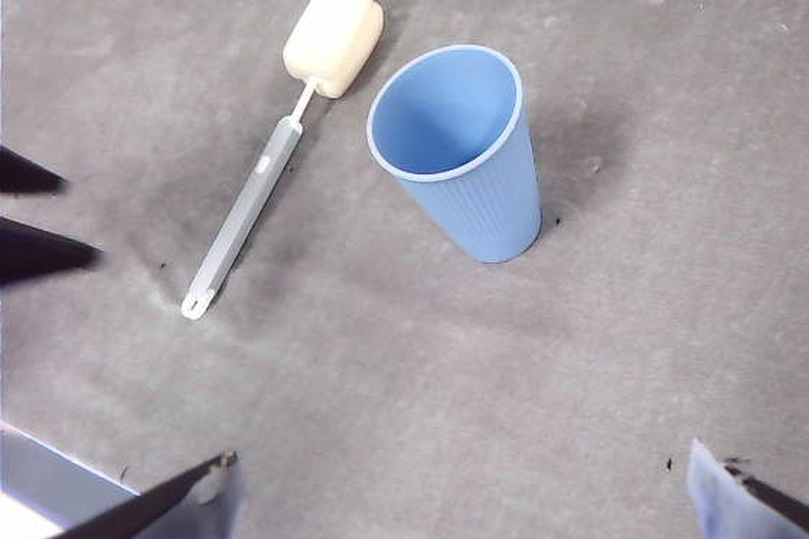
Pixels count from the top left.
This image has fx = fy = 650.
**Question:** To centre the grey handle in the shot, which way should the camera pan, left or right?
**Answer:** left

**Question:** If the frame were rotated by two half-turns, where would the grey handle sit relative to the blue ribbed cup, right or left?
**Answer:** left

